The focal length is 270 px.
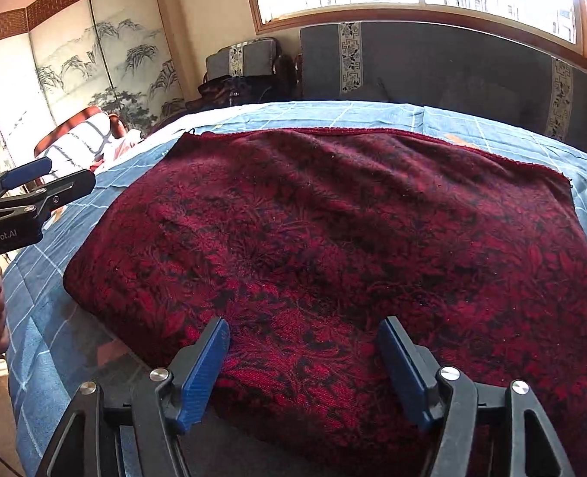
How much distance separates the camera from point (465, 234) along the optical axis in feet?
0.423

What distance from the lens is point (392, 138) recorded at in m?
0.191

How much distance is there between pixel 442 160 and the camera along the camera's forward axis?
0.169 metres

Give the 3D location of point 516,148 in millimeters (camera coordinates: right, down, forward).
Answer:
(340, -146, 287)

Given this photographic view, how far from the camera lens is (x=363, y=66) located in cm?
107.2

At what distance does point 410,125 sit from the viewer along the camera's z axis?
37.1 centimetres

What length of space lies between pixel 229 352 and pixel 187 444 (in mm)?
70

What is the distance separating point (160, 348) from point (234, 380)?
5.2 cm

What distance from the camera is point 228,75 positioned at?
4.509 ft

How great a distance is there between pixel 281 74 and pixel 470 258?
61.62 inches

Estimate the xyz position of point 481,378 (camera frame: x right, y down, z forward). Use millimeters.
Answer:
(83, 61, 84)

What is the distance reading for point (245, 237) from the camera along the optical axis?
0.167 meters

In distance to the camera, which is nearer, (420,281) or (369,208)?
(420,281)

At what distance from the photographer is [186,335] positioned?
125 mm

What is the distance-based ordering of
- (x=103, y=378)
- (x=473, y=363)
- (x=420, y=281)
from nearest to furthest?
(x=473, y=363) → (x=420, y=281) → (x=103, y=378)

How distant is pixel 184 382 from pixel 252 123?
19.59 inches

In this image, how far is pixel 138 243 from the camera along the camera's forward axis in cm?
17.9

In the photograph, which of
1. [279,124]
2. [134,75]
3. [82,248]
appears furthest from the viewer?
[134,75]

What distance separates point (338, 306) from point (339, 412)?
0.177 ft

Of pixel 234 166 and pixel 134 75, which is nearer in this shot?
pixel 234 166

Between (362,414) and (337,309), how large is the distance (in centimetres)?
5.4

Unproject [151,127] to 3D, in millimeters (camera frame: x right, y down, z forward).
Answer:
(-1079, -856, 1702)

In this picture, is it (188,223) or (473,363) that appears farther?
(188,223)
